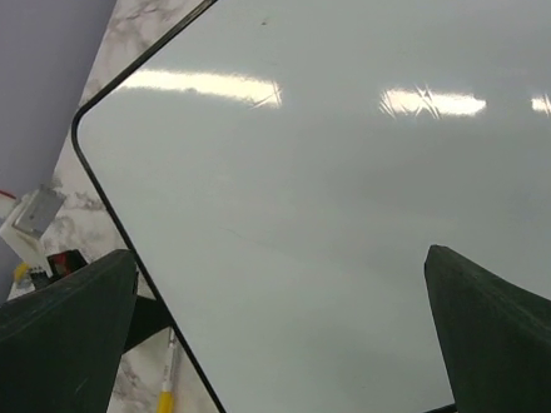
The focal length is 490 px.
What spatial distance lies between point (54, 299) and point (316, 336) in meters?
0.247

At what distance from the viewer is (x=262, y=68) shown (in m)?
0.301

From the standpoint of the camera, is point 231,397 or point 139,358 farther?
point 139,358

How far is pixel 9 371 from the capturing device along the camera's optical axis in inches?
3.29

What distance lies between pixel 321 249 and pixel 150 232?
0.132m

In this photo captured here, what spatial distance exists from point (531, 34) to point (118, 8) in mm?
663

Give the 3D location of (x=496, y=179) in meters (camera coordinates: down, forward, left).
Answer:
(-0.015, 0.260, -0.120)

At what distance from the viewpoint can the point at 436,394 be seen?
0.303 metres

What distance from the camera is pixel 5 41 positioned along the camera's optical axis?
71.3cm

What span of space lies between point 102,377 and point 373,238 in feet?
0.668

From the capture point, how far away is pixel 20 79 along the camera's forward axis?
2.421ft

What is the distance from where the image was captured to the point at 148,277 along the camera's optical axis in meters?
0.377

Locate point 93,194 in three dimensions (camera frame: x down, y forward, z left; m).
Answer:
(-0.016, 0.671, 0.244)

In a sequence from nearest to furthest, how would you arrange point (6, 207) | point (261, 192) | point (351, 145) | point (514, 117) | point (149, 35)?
1. point (514, 117)
2. point (351, 145)
3. point (261, 192)
4. point (6, 207)
5. point (149, 35)

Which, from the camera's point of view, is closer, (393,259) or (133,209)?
(393,259)

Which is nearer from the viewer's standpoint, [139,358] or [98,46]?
[139,358]

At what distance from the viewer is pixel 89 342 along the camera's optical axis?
0.113 metres

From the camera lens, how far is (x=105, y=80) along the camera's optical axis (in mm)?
718

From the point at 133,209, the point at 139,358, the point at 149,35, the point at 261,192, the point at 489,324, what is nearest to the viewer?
the point at 489,324

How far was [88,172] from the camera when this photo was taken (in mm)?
379

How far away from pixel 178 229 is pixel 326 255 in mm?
111

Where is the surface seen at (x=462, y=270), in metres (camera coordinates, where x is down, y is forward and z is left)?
(0.015, 0.115, -0.044)

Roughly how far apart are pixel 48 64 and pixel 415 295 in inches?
27.28
